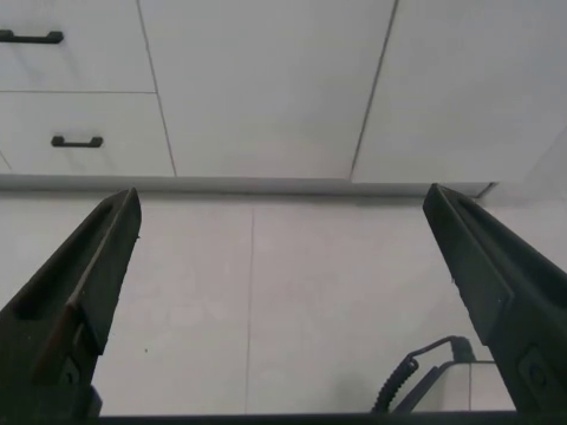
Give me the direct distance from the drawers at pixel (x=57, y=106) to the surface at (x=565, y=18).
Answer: about 86.3 centimeters
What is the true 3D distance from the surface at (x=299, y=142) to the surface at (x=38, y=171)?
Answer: about 57.8 centimeters
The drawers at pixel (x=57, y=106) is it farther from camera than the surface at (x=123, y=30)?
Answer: yes
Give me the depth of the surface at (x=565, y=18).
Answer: about 62.1 centimeters
